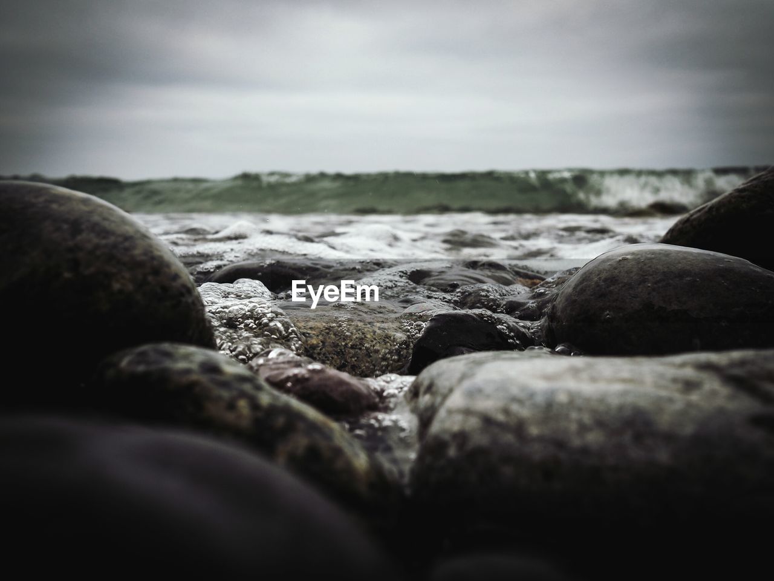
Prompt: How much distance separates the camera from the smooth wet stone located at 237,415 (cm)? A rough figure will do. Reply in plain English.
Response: The smooth wet stone located at 237,415 sits 30 cm from the camera.

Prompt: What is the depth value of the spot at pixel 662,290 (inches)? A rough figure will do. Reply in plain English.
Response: The spot at pixel 662,290 lies at roughly 17 in from the camera.

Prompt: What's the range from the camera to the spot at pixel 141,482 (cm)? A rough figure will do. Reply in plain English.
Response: The spot at pixel 141,482 lies at roughly 25 cm from the camera.

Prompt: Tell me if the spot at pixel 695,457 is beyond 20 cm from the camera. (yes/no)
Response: yes

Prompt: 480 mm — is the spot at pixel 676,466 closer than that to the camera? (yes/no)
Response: yes

